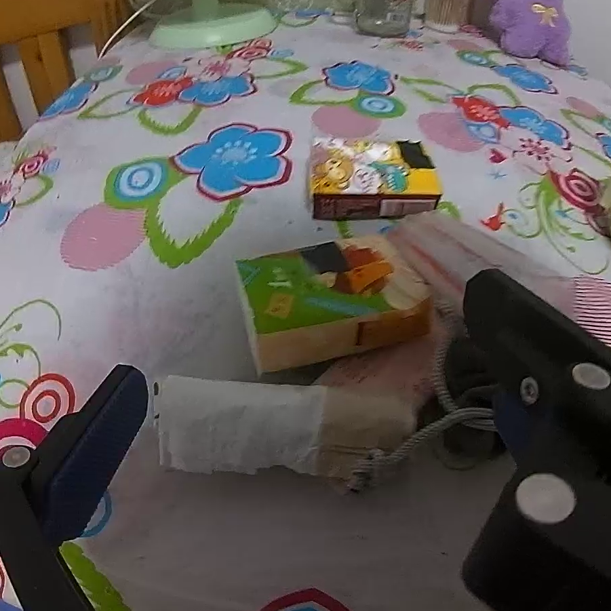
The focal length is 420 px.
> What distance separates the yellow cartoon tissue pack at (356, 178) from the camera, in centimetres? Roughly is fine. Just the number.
23
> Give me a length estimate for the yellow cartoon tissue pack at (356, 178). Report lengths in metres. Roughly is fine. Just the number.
0.07
